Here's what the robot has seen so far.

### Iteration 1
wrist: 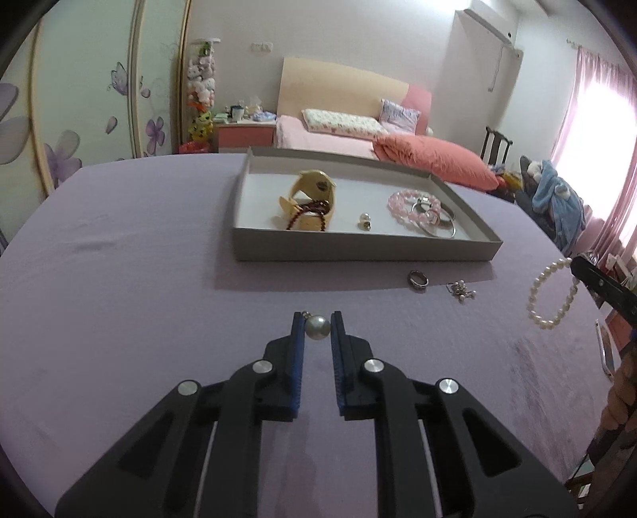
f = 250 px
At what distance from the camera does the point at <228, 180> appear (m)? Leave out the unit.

0.31

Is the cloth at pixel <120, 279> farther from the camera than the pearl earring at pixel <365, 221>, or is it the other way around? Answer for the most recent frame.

pearl earring


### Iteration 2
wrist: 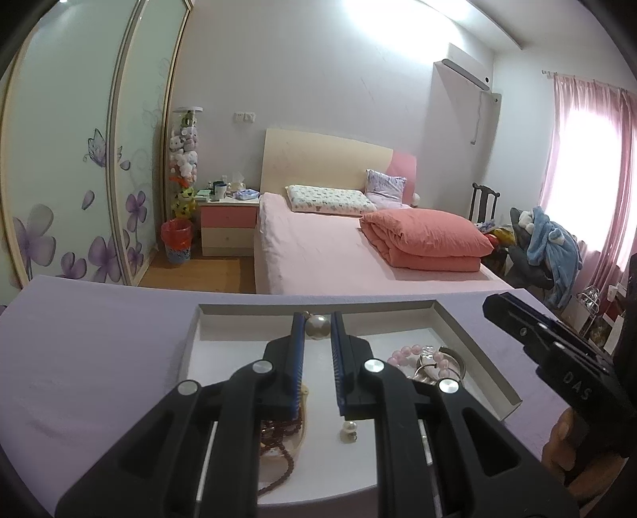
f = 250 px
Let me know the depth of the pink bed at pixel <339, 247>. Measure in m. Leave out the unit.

1.29

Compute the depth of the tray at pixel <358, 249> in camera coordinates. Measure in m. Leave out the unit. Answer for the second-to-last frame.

0.22

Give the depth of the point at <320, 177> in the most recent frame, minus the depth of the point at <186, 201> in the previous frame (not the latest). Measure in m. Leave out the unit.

1.78

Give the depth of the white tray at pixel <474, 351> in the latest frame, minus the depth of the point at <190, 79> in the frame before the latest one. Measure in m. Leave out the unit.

-1.07

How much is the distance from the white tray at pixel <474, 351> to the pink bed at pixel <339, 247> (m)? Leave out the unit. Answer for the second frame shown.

1.06

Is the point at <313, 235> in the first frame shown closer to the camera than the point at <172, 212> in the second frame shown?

yes

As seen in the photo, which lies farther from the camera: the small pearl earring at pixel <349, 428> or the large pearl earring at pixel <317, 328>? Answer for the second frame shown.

small pearl earring

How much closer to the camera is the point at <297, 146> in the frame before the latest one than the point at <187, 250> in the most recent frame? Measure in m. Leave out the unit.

0.36

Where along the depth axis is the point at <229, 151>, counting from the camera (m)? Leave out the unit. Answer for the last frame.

1.81

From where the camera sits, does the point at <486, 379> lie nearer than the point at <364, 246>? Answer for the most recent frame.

yes

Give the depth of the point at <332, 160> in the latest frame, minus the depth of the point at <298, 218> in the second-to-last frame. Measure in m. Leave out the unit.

1.76

